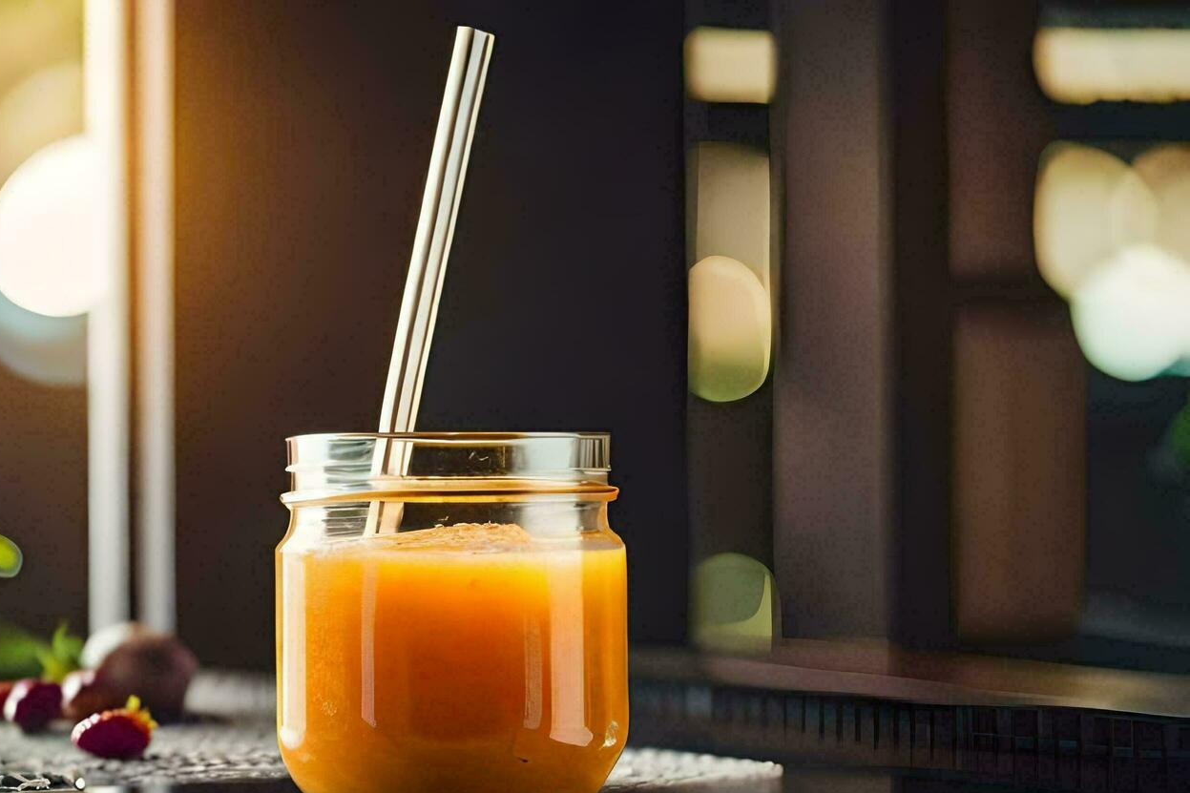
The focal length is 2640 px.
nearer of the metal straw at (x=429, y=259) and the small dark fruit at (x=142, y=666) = The metal straw
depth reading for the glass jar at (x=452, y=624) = 59.7 cm
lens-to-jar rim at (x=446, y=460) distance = 61.3 cm
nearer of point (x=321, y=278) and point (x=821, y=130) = Point (x=821, y=130)
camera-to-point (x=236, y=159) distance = 131.5 cm
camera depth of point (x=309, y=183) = 126.1 cm
